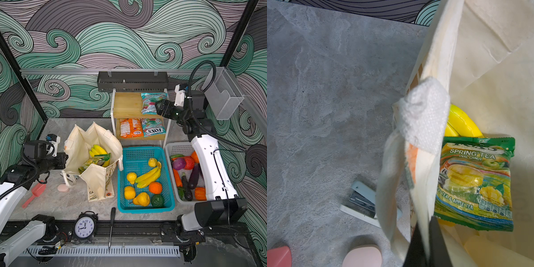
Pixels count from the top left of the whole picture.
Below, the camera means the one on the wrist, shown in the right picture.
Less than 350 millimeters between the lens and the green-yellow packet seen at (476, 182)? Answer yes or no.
Yes.
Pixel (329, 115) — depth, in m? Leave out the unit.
0.350
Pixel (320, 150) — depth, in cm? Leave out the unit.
32.4
